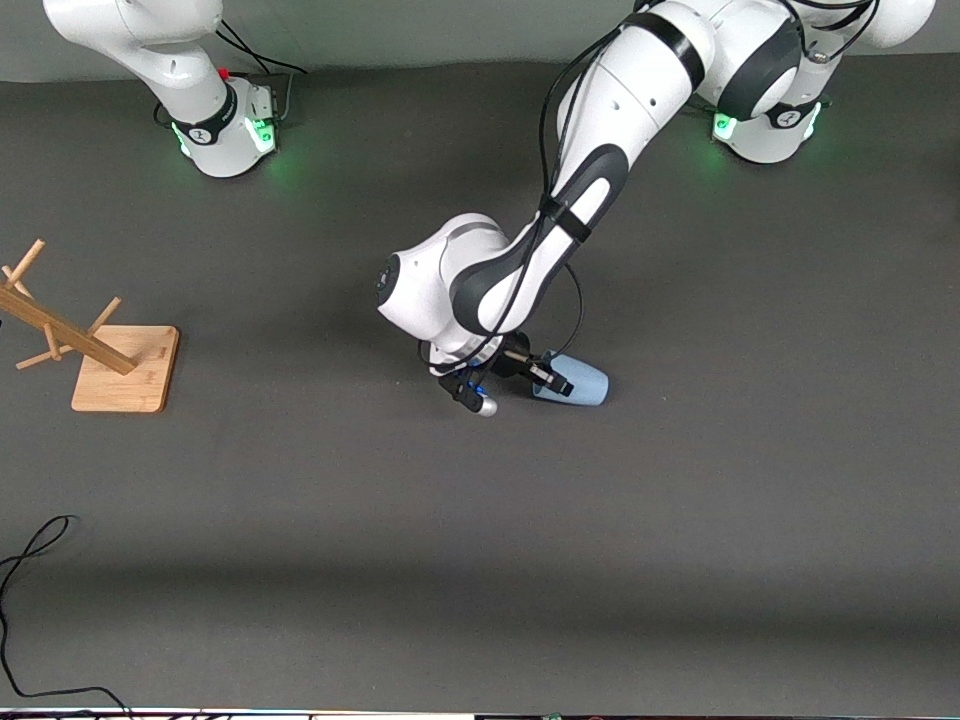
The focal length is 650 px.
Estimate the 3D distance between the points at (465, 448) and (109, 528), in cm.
57.8
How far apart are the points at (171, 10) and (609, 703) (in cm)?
116.8
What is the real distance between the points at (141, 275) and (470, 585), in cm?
81.3
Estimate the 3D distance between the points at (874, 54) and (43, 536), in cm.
175.2
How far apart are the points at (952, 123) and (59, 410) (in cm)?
170.9
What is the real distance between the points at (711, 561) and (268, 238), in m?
0.941
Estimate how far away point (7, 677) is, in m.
0.967
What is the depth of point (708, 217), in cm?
119.2
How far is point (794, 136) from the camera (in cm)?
117.7
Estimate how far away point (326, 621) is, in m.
0.981
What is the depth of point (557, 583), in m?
0.985
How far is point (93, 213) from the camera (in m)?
1.257
